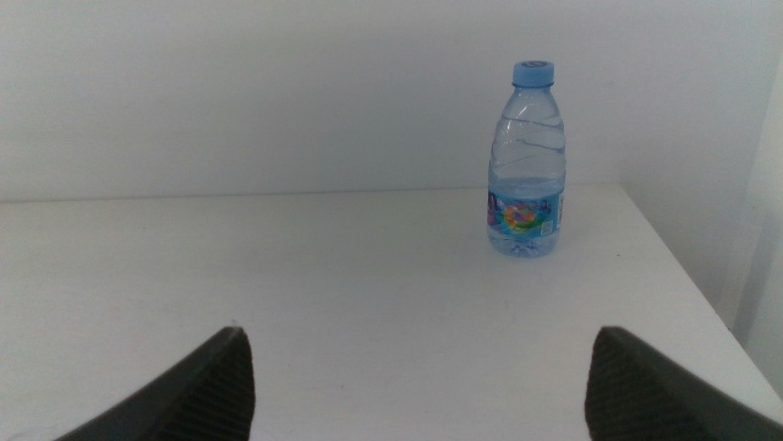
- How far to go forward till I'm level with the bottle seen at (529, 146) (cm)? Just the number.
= 34.3
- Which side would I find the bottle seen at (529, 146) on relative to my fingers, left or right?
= right
